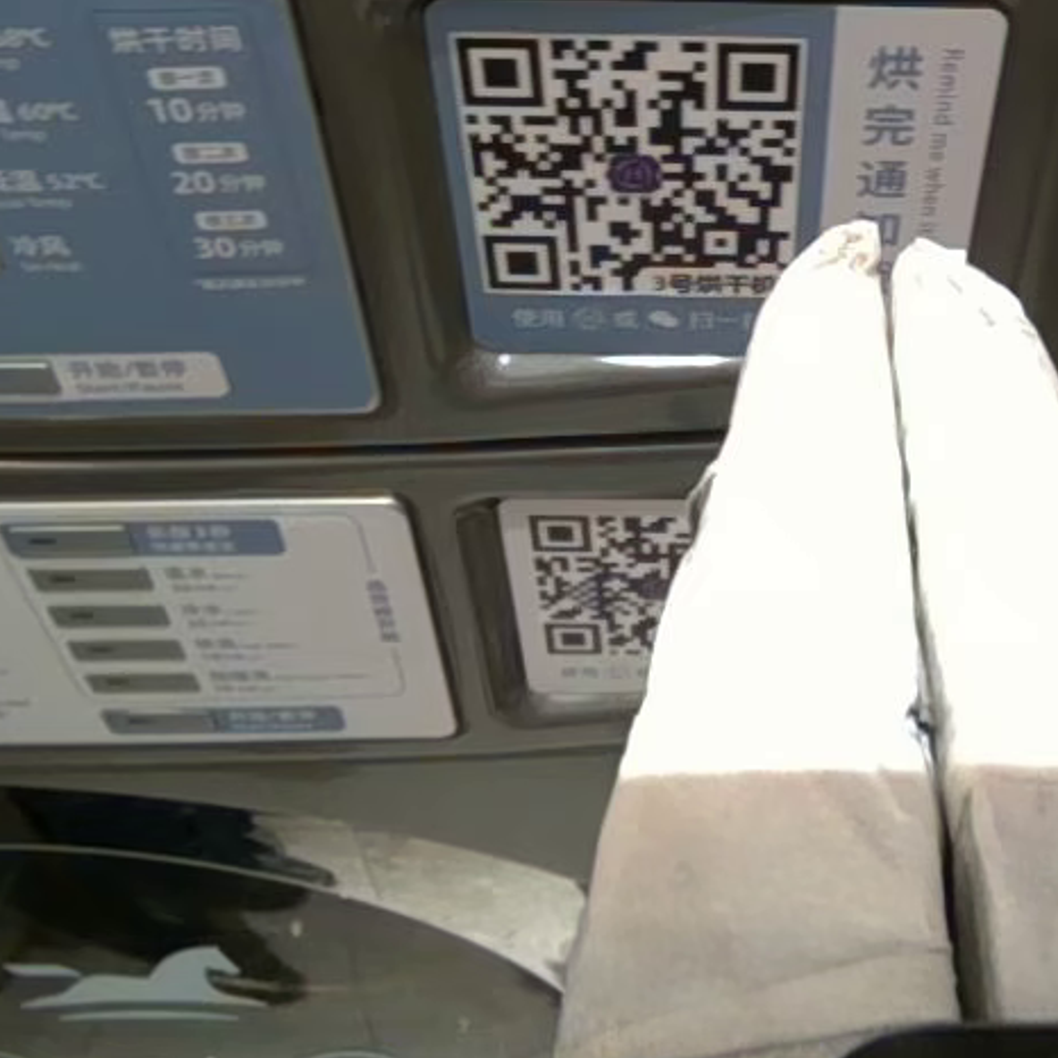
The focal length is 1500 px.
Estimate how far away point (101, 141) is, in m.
0.257
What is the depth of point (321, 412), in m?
0.311
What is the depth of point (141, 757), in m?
0.409
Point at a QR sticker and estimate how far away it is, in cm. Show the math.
Position in the image: (630, 128)
Endpoints: (466, 164), (800, 164)
Size in the image = 800 - 466 = 334 px
Real size: about 6.0 cm
Distance from the camera = focal length * real size / size in the image = 1500 * 6.0 / 334 = 26.9 cm
